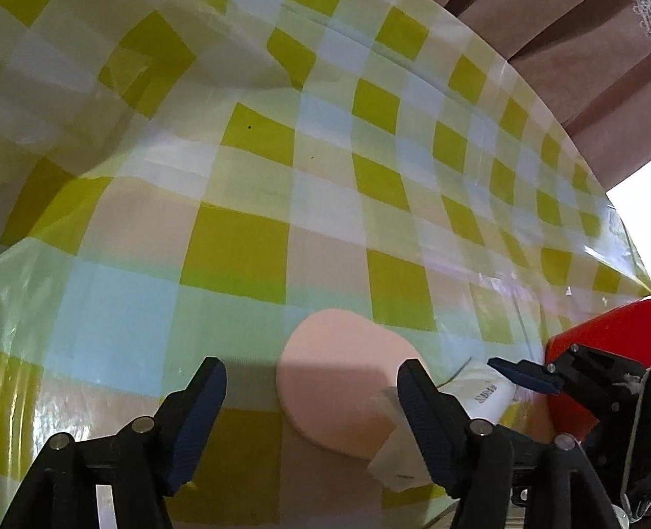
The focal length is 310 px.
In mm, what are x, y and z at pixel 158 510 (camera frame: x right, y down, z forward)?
(-33, 49, 42)

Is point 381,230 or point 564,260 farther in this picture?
point 564,260

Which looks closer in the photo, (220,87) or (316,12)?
(220,87)

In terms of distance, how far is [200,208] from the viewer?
17.0cm

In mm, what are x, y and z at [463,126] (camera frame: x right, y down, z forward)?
(185, -184, 365)

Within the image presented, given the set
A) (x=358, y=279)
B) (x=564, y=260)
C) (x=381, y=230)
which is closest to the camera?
(x=358, y=279)

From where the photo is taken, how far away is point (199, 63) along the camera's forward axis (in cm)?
17.7

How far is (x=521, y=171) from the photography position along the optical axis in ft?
1.344

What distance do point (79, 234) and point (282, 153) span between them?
0.155 metres

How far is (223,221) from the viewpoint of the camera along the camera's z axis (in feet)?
0.567

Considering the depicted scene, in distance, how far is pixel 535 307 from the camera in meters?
0.314

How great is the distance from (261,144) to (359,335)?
0.155 m

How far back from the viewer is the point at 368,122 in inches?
12.18

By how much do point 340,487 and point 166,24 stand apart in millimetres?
277

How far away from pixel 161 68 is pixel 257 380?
0.196 metres

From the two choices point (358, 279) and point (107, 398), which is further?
point (358, 279)

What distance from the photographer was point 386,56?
30.6 cm

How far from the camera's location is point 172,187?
6.57 inches

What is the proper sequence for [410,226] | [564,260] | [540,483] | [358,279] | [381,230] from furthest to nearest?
[564,260] → [410,226] → [381,230] → [358,279] → [540,483]

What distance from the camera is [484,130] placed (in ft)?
1.242

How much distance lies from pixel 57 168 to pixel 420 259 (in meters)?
0.259

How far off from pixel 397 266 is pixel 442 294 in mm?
47

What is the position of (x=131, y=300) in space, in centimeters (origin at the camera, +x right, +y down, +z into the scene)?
(-8.9, 1.6, 12.6)
